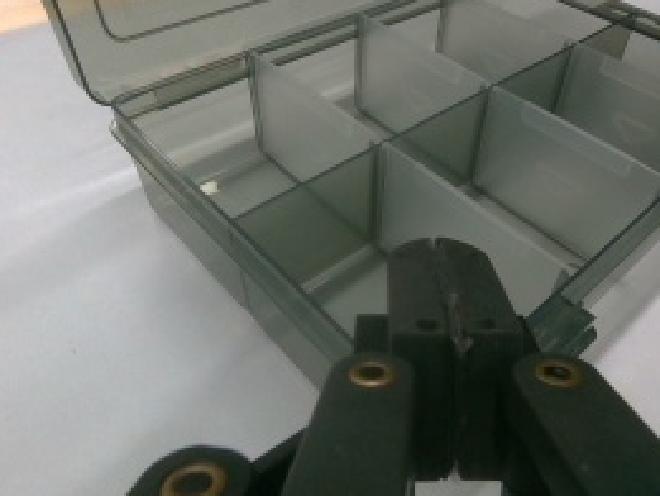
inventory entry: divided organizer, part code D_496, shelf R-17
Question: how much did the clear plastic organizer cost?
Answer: i can't tell its price from the photo.

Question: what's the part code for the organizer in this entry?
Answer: D_496

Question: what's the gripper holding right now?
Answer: nothing, it's empty

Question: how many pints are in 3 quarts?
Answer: 6 pints

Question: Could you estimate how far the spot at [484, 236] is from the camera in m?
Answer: 0.135

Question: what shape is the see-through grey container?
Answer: rectangular

